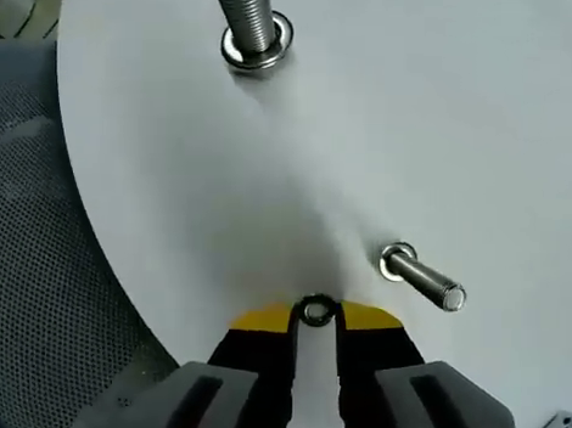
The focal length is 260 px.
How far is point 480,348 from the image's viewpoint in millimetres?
123

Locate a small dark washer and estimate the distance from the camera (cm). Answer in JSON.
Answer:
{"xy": [317, 310], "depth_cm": 12.3}

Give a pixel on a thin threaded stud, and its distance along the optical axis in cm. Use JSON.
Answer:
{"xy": [424, 282], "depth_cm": 7.7}

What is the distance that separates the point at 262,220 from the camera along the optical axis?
0.410ft

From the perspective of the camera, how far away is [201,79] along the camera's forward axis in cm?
12.2

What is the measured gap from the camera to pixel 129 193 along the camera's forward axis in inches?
5.07

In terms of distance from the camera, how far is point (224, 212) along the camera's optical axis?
0.13 m

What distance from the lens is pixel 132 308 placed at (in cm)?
13.5

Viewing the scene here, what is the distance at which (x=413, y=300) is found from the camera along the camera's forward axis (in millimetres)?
123

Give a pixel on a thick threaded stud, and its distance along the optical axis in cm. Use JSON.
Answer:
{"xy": [244, 0], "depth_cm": 6.8}

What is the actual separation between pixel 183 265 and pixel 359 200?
9.8 centimetres

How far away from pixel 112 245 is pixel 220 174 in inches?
3.33

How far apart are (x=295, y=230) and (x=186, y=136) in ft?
0.24

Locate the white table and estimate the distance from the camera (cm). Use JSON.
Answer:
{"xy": [446, 83], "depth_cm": 11.4}

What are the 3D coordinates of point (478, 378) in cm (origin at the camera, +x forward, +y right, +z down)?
(12.4, 14.1, 13.2)

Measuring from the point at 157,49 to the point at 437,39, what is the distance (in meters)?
0.18

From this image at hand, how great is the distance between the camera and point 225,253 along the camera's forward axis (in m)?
0.13

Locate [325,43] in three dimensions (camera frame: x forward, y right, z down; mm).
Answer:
(117, 20, -93)
